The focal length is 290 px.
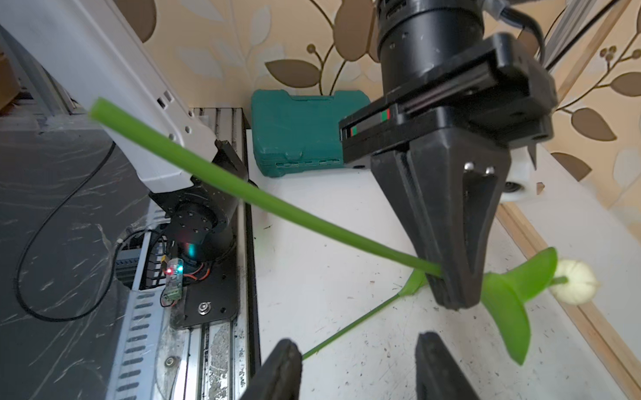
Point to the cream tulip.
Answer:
(315,223)

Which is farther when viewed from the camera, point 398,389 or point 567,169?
point 567,169

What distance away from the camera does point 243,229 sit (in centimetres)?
45.2

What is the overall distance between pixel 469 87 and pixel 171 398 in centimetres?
37.3

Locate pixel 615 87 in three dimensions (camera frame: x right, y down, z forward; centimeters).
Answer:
(60.4, -21.6, 51.9)

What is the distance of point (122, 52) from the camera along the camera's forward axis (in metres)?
0.249

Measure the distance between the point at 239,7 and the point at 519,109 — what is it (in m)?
0.522

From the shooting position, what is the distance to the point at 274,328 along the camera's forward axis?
36.8 centimetres

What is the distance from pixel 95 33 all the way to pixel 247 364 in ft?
1.046

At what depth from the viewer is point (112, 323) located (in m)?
0.362

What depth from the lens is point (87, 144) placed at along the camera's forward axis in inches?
21.09

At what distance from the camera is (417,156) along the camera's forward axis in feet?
0.420

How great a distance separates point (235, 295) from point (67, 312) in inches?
7.04

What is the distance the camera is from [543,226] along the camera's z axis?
1.625 ft

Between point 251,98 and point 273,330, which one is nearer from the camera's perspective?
point 273,330

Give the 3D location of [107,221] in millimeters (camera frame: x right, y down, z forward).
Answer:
(-291, 27, 444)

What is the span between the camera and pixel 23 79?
0.536 metres

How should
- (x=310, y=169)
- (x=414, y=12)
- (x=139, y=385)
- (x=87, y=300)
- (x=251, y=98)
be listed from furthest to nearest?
(x=251, y=98)
(x=310, y=169)
(x=87, y=300)
(x=139, y=385)
(x=414, y=12)
